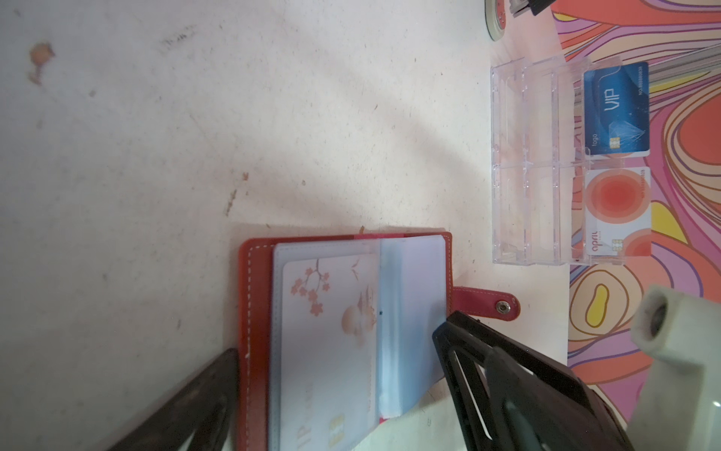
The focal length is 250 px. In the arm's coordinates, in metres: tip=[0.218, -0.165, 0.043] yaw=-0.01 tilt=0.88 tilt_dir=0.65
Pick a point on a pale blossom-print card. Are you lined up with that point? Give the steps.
Pale blossom-print card: at (328, 332)
Spot straight below the gripper: (324, 347)
Gap right in the picture ≈ 0.002 m
Gap up in the picture ≈ 0.005 m
Picture right, in the arm's axes = (cos(yaw), sin(yaw)) = (cos(-0.01), sin(-0.01)) = (1.000, -0.010)
Picture up, in the arm's axes = (-sin(yaw), cos(yaw)) = (0.010, 1.000)
Move = gap right × picture right + gap up × picture up = 0.002 × (1.000, -0.010) + 0.005 × (0.010, 1.000) = (0.002, 0.005) m
Target = tip + move = (0.218, -0.165) + (0.002, 0.005) = (0.220, -0.160) m
Length of the move = √(0.002² + 0.005²) = 0.005 m
Lined up (within 0.02 m)? 0.005 < 0.02, so yes
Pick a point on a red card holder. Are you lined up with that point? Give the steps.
Red card holder: at (255, 312)
Spot straight below the gripper: (324, 347)
Gap right in the picture ≈ -0.028 m
Gap up in the picture ≈ 0.020 m
Picture right, in the arm's axes = (cos(yaw), sin(yaw)) = (cos(-0.01), sin(-0.01)) = (1.000, -0.010)
Picture up, in the arm's axes = (-sin(yaw), cos(yaw)) = (0.010, 1.000)
Move = gap right × picture right + gap up × picture up = -0.028 × (1.000, -0.010) + 0.020 × (0.010, 1.000) = (-0.028, 0.020) m
Target = tip + move = (0.218, -0.165) + (-0.028, 0.020) = (0.190, -0.145) m
Length of the move = √((-0.028)² + 0.020²) = 0.034 m
Lined up (within 0.02 m)? 0.034 ≥ 0.02, so no
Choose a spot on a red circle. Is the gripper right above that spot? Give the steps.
Red circle: at (618, 211)
Spot straight below the gripper: (324, 347)
Gap right in the picture ≈ 0.307 m
Gap up in the picture ≈ 0.065 m
Picture right, in the arm's axes = (cos(yaw), sin(yaw)) = (cos(-0.01), sin(-0.01)) = (1.000, -0.010)
Picture up, in the arm's axes = (-sin(yaw), cos(yaw)) = (0.010, 1.000)
Move = gap right × picture right + gap up × picture up = 0.307 × (1.000, -0.010) + 0.065 × (0.010, 1.000) = (0.308, 0.062) m
Target = tip + move = (0.218, -0.165) + (0.308, 0.062) = (0.526, -0.103) m
Length of the move = √(0.308² + 0.062²) = 0.314 m
Lined up (within 0.02 m)? 0.314 ≥ 0.02, so no
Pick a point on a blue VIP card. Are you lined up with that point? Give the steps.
Blue VIP card: at (616, 109)
Spot straight below the gripper: (324, 347)
Gap right in the picture ≈ 0.300 m
Gap up in the picture ≈ 0.162 m
Picture right, in the arm's axes = (cos(yaw), sin(yaw)) = (cos(-0.01), sin(-0.01)) = (1.000, -0.010)
Picture up, in the arm's axes = (-sin(yaw), cos(yaw)) = (0.010, 1.000)
Move = gap right × picture right + gap up × picture up = 0.300 × (1.000, -0.010) + 0.162 × (0.010, 1.000) = (0.302, 0.159) m
Target = tip + move = (0.218, -0.165) + (0.302, 0.159) = (0.520, -0.006) m
Length of the move = √(0.302² + 0.159²) = 0.341 m
Lined up (within 0.02 m)? 0.341 ≥ 0.02, so no
